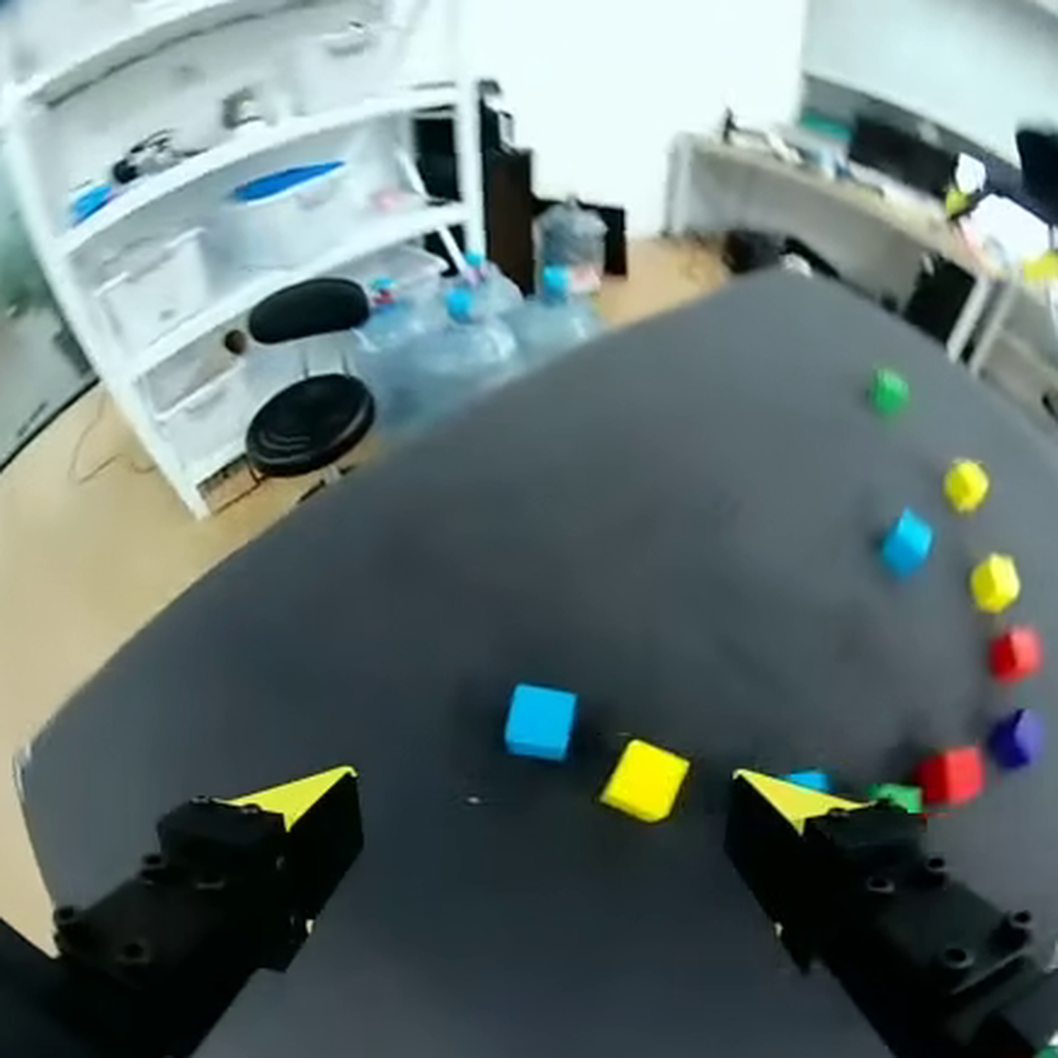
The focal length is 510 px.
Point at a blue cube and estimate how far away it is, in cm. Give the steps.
Location: (537, 731)
Edges: (533, 755), (545, 689)
Span in pixels = √((545 − 533)² + (755 − 689)²) = 67 px
Actual span ≈ 3.3 cm
Depth = focal length × actual span ÷ span in pixels = 510 × 3.3 ÷ 67 = 25.1 cm
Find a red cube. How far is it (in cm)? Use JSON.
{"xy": [947, 775], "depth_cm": 21.4}
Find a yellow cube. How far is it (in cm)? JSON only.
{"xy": [646, 780], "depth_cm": 22.7}
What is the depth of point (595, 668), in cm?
28.8
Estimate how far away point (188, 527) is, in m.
1.306
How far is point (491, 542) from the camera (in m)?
0.335
